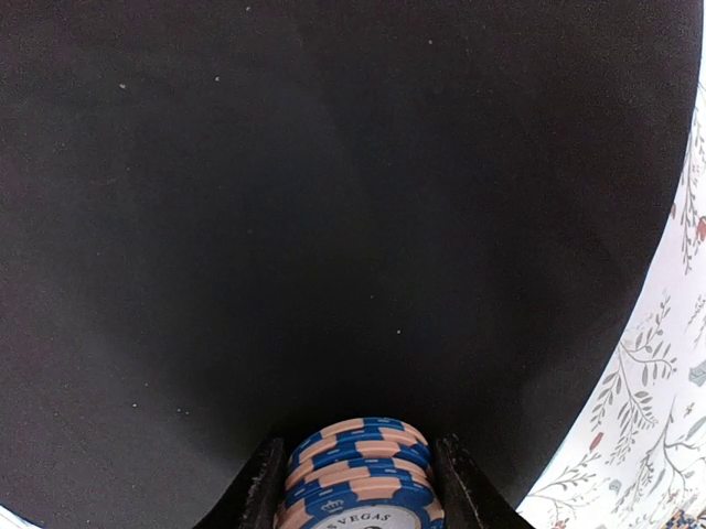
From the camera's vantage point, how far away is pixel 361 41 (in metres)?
0.070

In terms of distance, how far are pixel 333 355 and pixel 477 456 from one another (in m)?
0.061

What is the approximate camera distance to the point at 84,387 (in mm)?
78

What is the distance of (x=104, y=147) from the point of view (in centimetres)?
6.6

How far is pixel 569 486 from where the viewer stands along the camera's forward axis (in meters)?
0.131

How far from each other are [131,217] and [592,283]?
0.120 metres

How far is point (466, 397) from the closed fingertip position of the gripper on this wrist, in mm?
33

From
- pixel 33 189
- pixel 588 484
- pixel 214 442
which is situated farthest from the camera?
pixel 588 484

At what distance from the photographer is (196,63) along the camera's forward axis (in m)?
0.066

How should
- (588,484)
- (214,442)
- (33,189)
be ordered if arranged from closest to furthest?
(33,189)
(214,442)
(588,484)

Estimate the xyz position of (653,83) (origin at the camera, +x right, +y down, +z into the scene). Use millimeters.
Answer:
(89, -53, 78)

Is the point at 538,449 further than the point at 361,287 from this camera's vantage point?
Yes

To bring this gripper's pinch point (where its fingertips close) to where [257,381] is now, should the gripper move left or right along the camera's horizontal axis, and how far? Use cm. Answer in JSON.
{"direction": "left", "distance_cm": 2.5}

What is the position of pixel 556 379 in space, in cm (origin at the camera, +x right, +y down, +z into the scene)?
(6.1, 3.6, 10.0)

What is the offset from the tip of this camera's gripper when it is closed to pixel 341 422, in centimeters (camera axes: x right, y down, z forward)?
(-0.5, -1.3, -0.8)

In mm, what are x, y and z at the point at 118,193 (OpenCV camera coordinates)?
(-51, -15, 70)

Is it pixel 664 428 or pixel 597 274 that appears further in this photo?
pixel 664 428

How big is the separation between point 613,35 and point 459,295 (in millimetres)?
87

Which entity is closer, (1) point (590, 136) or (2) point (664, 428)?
(1) point (590, 136)

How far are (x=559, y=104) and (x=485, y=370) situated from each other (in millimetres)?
73

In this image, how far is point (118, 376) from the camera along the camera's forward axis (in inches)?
3.11

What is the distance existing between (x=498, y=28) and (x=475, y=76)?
1.5 centimetres

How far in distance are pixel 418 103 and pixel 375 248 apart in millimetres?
33

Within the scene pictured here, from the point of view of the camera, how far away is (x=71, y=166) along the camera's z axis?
0.215 feet

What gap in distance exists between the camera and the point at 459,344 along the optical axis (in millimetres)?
92

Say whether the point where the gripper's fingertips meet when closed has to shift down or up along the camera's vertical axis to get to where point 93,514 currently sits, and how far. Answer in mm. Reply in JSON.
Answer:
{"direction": "down", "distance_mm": 36}

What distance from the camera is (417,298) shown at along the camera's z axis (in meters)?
0.087
